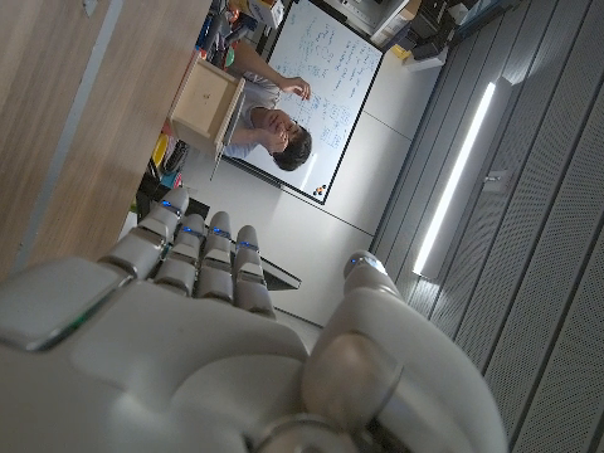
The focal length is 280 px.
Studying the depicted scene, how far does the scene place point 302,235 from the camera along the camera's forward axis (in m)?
2.419

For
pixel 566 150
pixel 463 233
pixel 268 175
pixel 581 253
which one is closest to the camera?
pixel 581 253

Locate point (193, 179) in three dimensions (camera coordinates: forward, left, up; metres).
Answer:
(2.102, 0.856, 0.340)

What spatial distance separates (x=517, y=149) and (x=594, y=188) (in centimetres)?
46.9

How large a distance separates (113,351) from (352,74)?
2409 millimetres

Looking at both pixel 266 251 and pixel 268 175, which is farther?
pixel 266 251

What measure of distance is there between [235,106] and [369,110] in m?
2.139

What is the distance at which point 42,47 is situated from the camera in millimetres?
165

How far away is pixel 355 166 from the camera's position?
2.509 metres

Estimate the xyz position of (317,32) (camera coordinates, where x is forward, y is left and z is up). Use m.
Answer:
(2.054, -0.100, 1.289)

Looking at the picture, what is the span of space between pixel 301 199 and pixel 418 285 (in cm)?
106.3

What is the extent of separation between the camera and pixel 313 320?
2.537 m

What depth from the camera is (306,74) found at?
6.761ft

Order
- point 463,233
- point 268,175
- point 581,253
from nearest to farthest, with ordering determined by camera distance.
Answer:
point 581,253 < point 463,233 < point 268,175

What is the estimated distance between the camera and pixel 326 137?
84.68 inches

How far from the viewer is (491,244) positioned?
165.2 centimetres

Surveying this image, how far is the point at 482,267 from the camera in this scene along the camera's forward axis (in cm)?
164.9

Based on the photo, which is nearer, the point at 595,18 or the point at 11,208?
the point at 11,208

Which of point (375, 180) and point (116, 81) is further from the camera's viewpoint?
point (375, 180)

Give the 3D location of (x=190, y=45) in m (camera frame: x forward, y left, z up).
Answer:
(0.459, 0.189, 0.281)

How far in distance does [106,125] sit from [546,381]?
1.658 m

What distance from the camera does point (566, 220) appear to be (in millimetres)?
1387

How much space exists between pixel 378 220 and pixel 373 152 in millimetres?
561
